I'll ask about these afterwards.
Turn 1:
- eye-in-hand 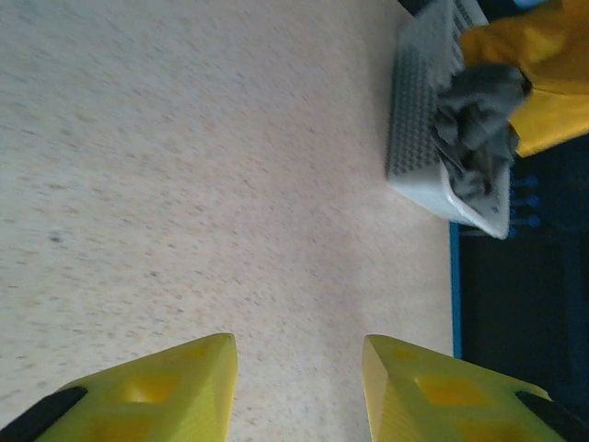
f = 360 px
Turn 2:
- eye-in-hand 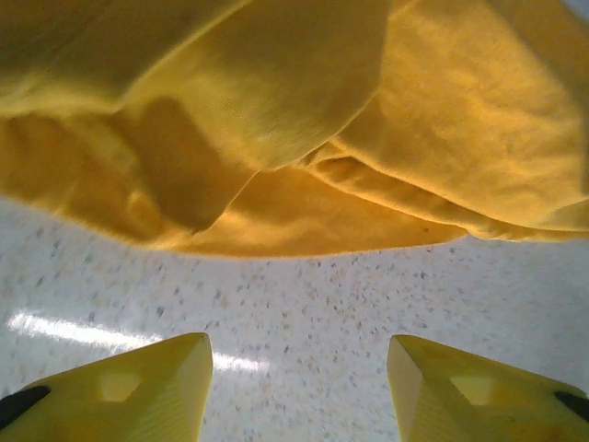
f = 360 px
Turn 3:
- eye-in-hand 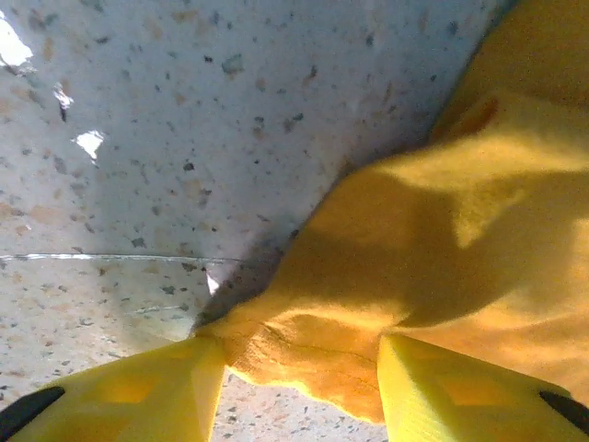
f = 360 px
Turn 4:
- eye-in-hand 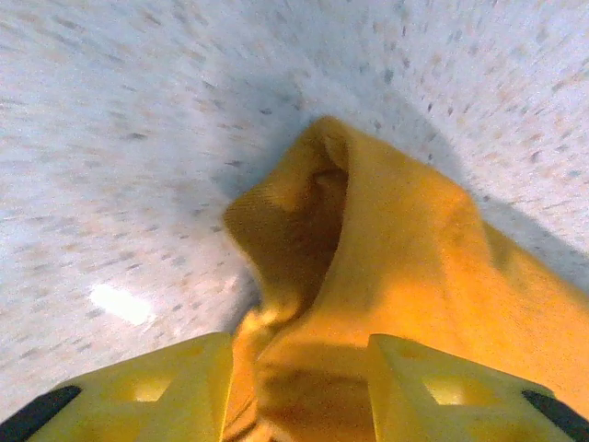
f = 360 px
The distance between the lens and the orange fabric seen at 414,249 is 0.108m.
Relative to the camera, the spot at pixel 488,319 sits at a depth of 0.124m.
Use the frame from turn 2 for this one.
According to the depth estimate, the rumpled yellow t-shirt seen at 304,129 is 0.118m from the camera.
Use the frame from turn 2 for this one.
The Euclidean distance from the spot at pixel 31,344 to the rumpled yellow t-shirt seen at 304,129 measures 0.141m.
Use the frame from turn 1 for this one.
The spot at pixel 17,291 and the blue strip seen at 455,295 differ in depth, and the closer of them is the spot at pixel 17,291.
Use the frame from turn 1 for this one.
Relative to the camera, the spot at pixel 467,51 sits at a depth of 0.431m.
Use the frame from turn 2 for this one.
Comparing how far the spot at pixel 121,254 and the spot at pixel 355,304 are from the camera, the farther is the spot at pixel 355,304.
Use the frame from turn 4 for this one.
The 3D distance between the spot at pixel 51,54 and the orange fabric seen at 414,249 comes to 0.117m.
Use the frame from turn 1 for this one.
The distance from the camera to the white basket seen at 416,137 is 0.492m.
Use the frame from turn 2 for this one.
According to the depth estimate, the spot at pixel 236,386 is 0.191m from the camera.
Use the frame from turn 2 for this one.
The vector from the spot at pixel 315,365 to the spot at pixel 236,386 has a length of 0.047m.
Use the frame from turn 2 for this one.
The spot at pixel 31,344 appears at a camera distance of 0.146m.
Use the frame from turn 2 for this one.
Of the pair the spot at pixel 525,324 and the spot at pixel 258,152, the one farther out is the spot at pixel 525,324.
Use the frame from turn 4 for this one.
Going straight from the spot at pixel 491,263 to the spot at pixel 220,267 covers 0.091m.
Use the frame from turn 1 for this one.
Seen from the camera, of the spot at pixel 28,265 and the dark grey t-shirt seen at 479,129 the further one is the dark grey t-shirt seen at 479,129.
